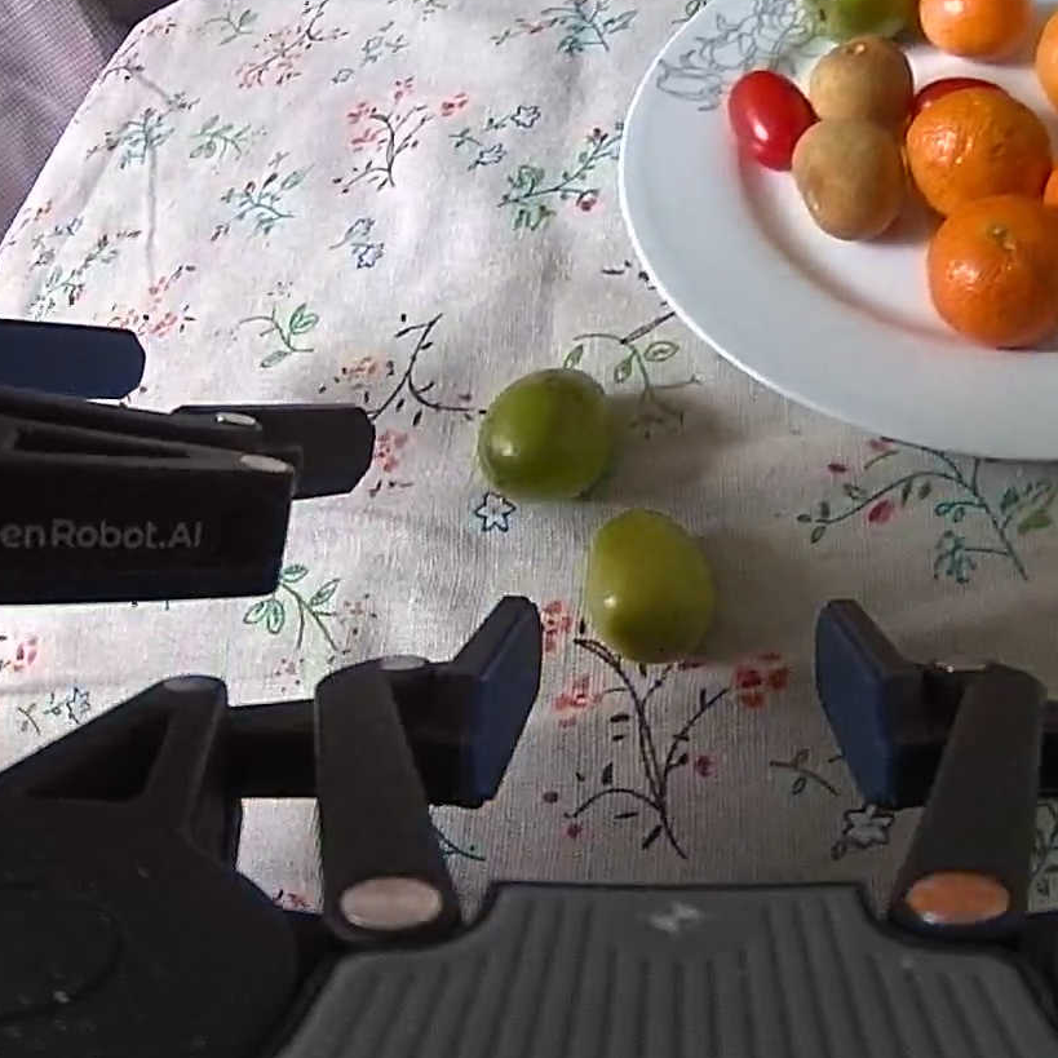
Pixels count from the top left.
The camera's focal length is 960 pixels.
(1) For horizontal centring in the photo, must the floral cloth at pixel (337, 176) travel left or right?
Solution: Right
(2) For the green fruit at pixel (646, 572), the stationary target, which direction must the floral cloth at pixel (337, 176) be moved horizontally in the image?
Solution: Right
(3) Relative to the green fruit at pixel (646, 572), is the floral cloth at pixel (337, 176) up or down in the image?
Solution: Up
(4) Does sliding the green fruit at pixel (646, 572) across to the floral cloth at pixel (337, 176) bring it closer to the camera or take it farther from the camera?
Solution: Farther
(5) Is the green fruit at pixel (646, 572) narrow enough to fit between fingers with a 1 centimeter opening? True or false?
Solution: False
